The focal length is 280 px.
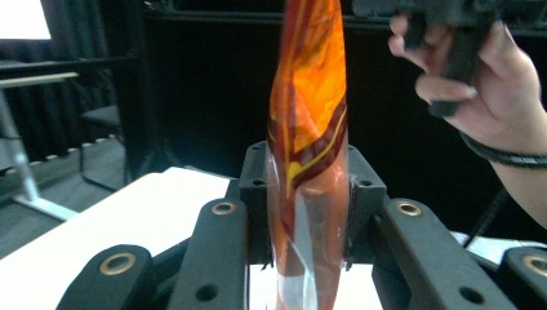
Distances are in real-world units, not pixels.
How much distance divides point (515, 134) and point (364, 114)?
844 millimetres

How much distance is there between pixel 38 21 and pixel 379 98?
5.245 feet

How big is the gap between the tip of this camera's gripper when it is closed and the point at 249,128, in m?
1.20

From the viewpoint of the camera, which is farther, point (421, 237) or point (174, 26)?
point (174, 26)

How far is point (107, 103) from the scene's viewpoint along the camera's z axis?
2.39m

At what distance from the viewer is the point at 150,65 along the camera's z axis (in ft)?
4.41

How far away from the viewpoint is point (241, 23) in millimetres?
1152

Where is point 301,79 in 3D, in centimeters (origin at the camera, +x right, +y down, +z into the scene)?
(0.7, -1.8, 6.8)

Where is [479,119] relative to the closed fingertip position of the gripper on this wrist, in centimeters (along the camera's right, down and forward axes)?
(17.9, -4.1, 14.2)

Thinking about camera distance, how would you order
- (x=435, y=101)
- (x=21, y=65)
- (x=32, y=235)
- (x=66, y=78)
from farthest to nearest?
1. (x=32, y=235)
2. (x=66, y=78)
3. (x=21, y=65)
4. (x=435, y=101)

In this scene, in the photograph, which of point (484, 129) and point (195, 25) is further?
point (195, 25)

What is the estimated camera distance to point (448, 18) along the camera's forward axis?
0.526 ft

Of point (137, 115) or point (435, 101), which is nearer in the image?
point (435, 101)

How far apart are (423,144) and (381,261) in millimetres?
1095

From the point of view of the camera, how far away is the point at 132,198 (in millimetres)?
542

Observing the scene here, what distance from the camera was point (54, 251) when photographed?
1.336 feet

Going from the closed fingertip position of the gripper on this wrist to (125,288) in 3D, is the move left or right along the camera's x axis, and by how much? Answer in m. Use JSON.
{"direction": "left", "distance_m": 0.037}

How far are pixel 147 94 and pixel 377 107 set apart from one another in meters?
1.08

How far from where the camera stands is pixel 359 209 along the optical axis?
79 millimetres

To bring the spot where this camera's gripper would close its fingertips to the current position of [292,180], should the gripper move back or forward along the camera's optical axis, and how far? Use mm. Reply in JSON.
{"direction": "back", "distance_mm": 41}

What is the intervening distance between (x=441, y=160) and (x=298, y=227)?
114.9 cm

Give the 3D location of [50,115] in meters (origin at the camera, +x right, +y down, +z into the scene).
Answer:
(-1.603, -0.288, 1.999)

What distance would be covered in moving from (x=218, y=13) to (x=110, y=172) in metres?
1.38

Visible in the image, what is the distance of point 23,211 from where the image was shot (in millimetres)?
1507

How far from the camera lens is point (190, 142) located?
146.4cm

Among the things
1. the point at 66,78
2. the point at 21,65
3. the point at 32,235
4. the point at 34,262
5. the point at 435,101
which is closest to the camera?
the point at 435,101

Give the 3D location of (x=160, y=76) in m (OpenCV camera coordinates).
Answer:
(-0.561, -0.391, 1.385)
